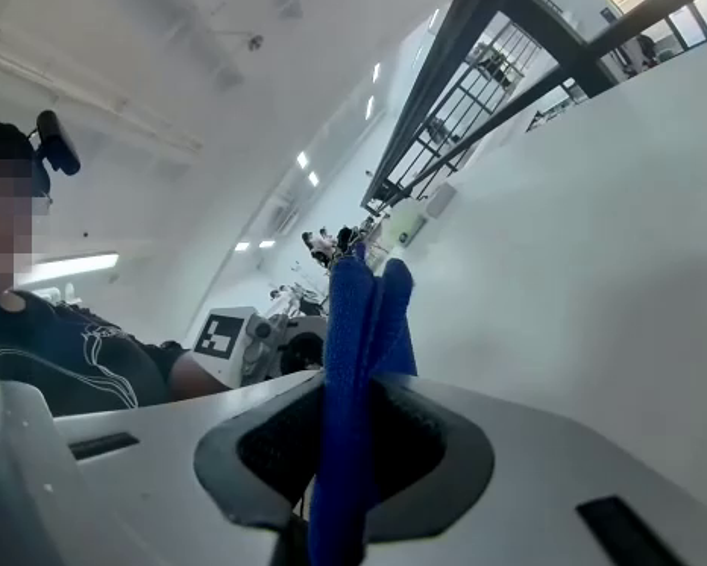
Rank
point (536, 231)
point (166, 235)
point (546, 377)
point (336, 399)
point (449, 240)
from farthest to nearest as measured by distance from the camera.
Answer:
point (166, 235), point (449, 240), point (536, 231), point (546, 377), point (336, 399)

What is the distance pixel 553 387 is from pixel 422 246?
17.28 inches

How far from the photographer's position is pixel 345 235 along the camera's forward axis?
95.82 inches

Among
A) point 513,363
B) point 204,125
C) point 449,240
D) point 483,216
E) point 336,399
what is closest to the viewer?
point 336,399

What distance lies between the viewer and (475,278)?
280 millimetres

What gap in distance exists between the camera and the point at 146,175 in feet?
7.52

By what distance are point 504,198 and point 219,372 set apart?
46.0 cm

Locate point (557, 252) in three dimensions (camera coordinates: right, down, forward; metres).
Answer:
(0.195, -0.025, 0.176)

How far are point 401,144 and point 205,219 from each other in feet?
11.98

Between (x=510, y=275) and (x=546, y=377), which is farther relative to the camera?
(x=510, y=275)

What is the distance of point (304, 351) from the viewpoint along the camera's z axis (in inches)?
10.29

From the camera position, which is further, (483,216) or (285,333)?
(483,216)

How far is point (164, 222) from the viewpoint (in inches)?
120.33

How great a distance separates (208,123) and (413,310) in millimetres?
4080

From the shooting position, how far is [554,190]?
0.21m

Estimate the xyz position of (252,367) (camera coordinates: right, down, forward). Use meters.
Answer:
(-0.111, 0.095, 0.237)

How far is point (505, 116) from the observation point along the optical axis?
1.462 ft

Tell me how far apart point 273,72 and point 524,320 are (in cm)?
428.5

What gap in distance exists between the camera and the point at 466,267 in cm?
31.2

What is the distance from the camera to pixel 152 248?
3068 millimetres

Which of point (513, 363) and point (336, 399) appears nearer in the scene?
point (336, 399)

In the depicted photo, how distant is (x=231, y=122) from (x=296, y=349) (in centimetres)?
400.0

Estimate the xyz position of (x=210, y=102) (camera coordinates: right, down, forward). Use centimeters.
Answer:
(-211.4, -259.8, 243.7)
